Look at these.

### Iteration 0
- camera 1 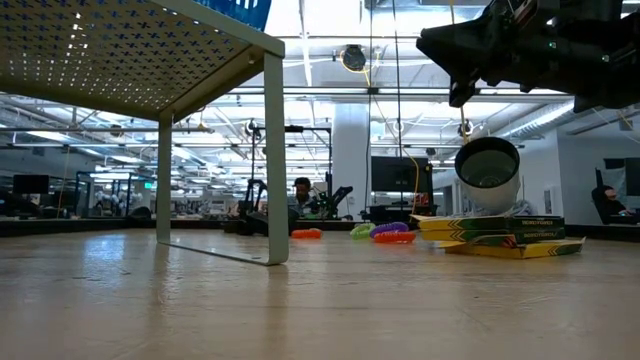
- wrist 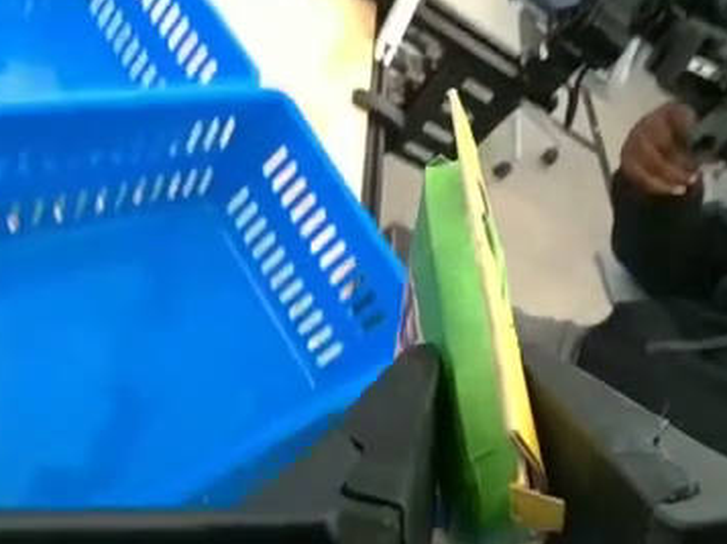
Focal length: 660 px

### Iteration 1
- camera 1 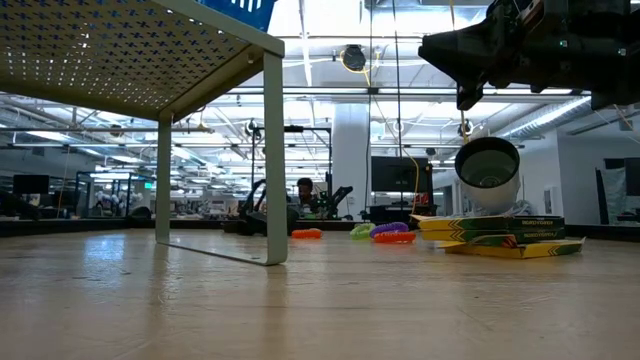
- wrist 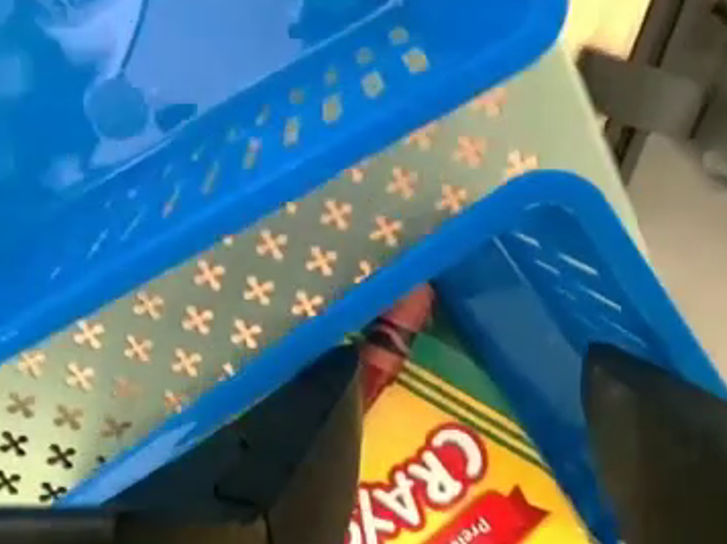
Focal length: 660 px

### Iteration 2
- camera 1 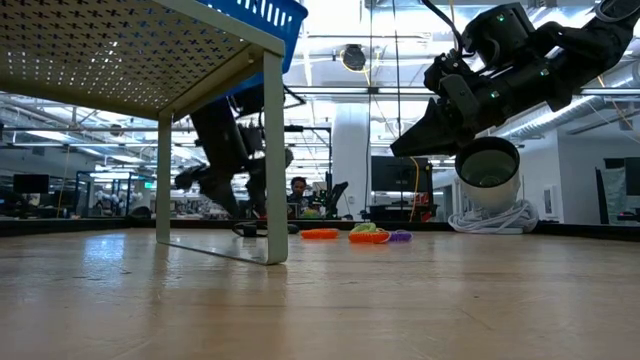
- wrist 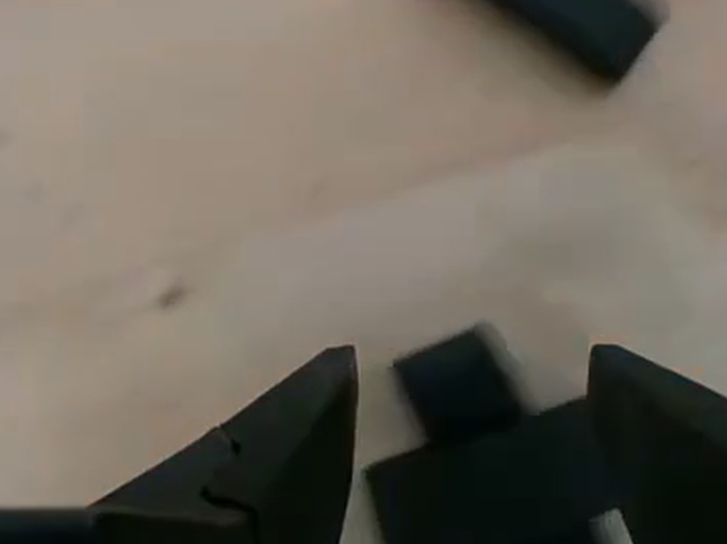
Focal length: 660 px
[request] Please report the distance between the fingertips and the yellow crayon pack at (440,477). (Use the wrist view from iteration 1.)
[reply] 2.6 centimetres.
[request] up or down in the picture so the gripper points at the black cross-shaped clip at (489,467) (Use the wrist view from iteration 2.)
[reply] Down.
